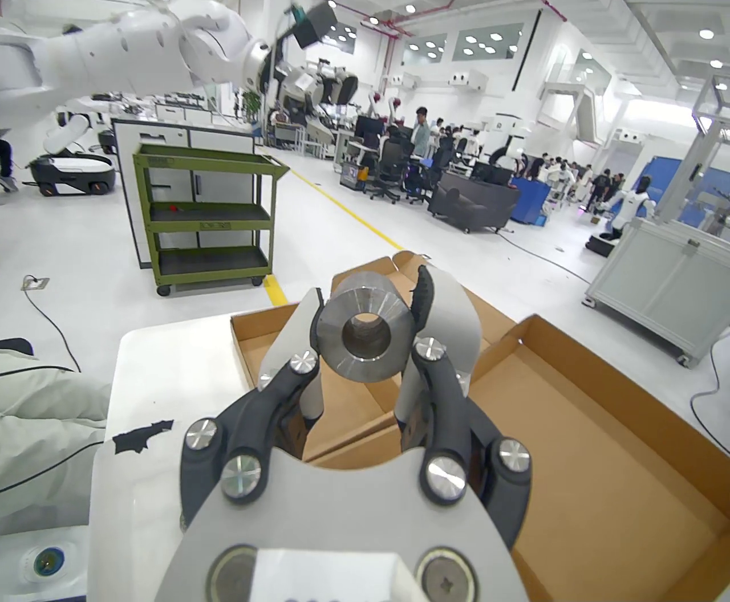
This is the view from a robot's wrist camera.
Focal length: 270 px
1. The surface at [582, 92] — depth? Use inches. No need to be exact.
around 162 in
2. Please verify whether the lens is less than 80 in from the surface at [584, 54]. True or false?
false
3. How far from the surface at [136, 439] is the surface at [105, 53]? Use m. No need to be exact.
around 0.52 m
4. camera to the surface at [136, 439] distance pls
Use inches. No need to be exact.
around 12 in
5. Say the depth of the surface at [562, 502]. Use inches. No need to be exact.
around 11 in
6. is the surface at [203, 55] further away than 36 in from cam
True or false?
false
